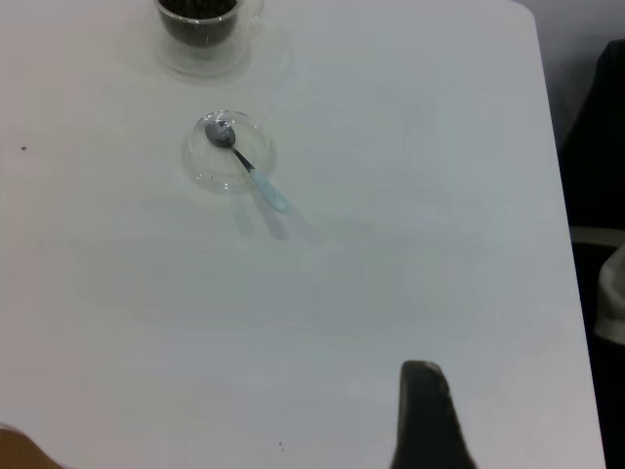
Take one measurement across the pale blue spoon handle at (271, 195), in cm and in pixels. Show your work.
Physical size ~ 5.3 cm
Endpoints: (250, 171), (286, 211)
Apparent size = sqrt((286 - 250)**2 + (211 - 171)**2) = 54 px
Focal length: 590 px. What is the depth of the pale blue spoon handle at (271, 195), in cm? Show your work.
Distance from the camera = focal length * physical size / apparent size = 590 * 5.3 / 54 = 57.9 cm
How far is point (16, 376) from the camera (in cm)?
44.1
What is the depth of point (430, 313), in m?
0.51
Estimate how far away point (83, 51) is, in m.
0.60
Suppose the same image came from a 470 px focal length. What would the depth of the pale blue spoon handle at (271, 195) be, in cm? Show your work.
Distance from the camera = focal length * physical size / apparent size = 470 * 5.3 / 54 = 46.1 cm
